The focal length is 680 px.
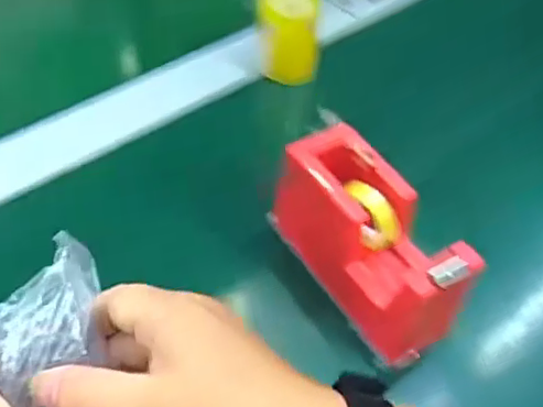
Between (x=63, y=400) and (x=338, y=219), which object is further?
(x=338, y=219)

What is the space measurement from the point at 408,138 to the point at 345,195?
1409 millimetres

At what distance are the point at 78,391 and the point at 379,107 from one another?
61.15 inches

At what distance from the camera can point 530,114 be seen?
1.423m

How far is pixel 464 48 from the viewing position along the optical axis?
148.1 cm

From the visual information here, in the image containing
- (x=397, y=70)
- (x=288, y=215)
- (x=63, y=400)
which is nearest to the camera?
(x=63, y=400)

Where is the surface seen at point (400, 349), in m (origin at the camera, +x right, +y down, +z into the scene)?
(0.075, 0.084, 0.393)

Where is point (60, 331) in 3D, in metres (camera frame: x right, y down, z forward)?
(-0.083, 0.050, 0.269)

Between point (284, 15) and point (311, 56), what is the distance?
0.044 meters

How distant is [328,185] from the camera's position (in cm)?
40.2

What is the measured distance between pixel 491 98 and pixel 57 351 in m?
1.397

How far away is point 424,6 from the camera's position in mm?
1501

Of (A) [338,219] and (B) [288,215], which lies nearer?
(A) [338,219]

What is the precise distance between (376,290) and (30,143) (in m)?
0.271

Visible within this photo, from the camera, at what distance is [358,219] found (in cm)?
39.5

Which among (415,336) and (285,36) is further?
(285,36)

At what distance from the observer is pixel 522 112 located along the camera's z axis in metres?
1.448

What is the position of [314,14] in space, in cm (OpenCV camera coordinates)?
(3.5, -15.3, 55.3)

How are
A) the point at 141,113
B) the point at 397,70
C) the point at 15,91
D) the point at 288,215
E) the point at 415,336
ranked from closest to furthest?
the point at 415,336 < the point at 288,215 < the point at 141,113 < the point at 15,91 < the point at 397,70

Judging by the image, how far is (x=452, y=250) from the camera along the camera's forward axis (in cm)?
38.1

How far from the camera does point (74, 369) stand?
0.261 metres

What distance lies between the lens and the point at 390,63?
1.635m

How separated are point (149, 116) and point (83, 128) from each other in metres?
0.050
